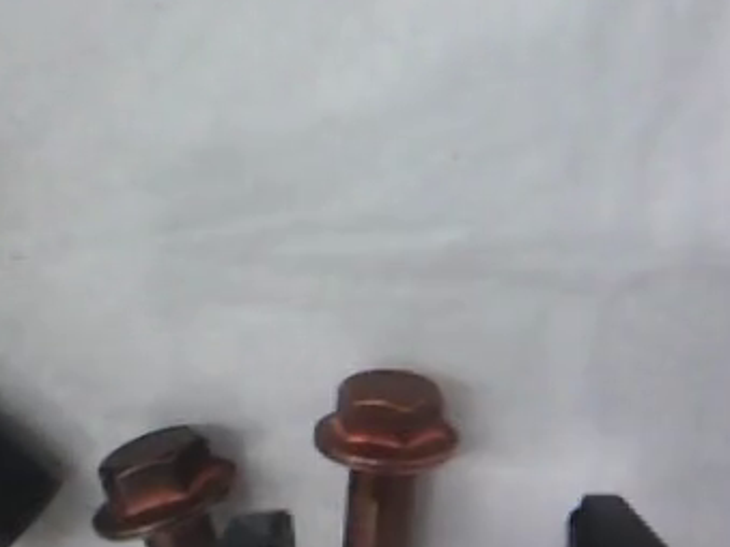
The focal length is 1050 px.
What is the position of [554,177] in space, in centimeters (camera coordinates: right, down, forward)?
(2.7, -1.4, 14.8)

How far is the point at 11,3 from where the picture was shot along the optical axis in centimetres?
14.6

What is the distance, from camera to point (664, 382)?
0.504ft

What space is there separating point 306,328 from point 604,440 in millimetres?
47

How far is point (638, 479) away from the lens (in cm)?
15.6

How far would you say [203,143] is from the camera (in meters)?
0.15

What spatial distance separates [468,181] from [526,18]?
0.02 metres

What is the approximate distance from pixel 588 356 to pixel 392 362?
0.094 ft

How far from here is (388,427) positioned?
15.1cm

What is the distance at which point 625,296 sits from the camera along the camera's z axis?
15.1 cm

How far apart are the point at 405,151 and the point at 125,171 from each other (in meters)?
0.04

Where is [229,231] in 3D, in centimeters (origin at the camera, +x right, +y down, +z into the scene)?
(-1.9, -0.6, 15.2)

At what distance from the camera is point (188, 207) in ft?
0.49

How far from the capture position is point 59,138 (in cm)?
14.9

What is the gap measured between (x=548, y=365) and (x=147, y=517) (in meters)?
0.06

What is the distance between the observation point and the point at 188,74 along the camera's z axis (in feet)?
0.48

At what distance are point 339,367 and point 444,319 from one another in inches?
0.67

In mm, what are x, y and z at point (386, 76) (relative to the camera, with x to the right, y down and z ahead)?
(3, -27, 146)
